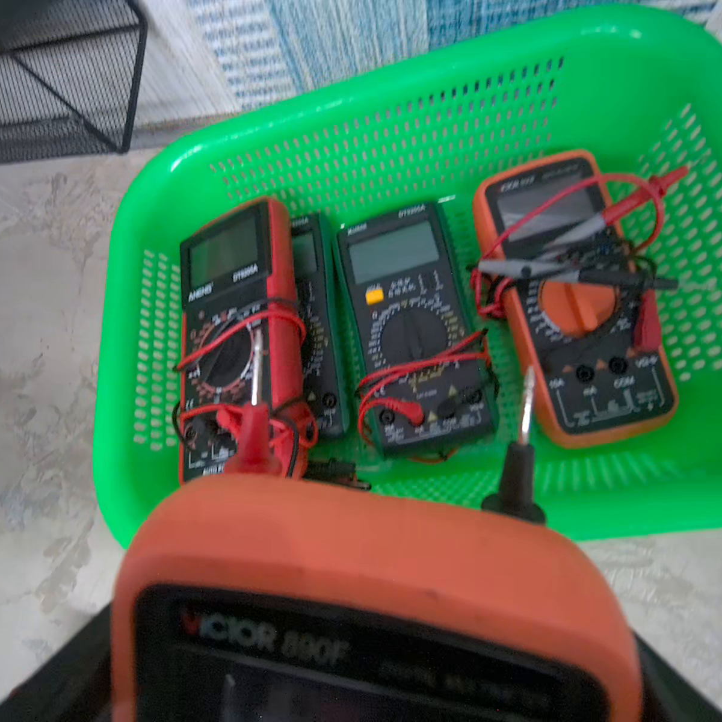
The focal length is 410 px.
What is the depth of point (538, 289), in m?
0.26
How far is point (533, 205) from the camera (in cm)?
26.6
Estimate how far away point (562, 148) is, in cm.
29.7
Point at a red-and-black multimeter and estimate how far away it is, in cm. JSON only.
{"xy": [240, 296], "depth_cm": 27.1}
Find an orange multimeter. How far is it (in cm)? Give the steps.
Pixel: (473, 600)
Endpoints: (115, 598), (615, 598)
Apparent span = 615 - 115 = 500 px
Actual span ≈ 7.2 cm
Distance = focal length · actual span / apparent span = 410 · 7.2 / 500 = 5.9 cm
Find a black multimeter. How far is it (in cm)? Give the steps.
Pixel: (320, 349)
Endpoints: (308, 215), (329, 438)
Apparent span = √((329 - 308)² + (438 - 215)²) = 224 px
Actual span ≈ 16.4 cm
Distance = focal length · actual span / apparent span = 410 · 16.4 / 224 = 30.0 cm
